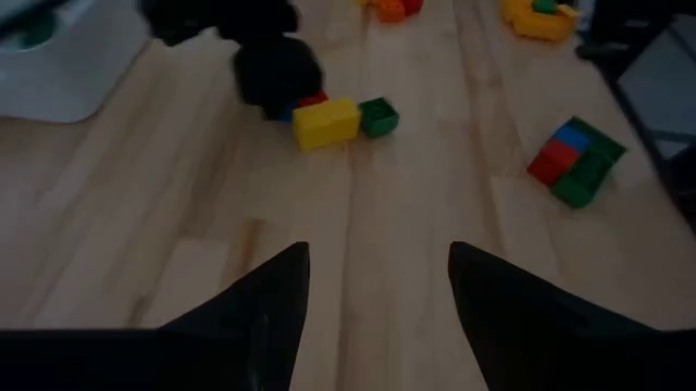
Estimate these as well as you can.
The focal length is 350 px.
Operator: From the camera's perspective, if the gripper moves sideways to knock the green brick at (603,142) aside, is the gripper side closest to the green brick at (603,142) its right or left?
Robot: Right.
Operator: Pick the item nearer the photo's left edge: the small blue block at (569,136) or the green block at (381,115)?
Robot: The green block.
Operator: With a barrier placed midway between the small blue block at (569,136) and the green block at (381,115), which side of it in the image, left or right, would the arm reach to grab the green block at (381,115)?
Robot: Left.
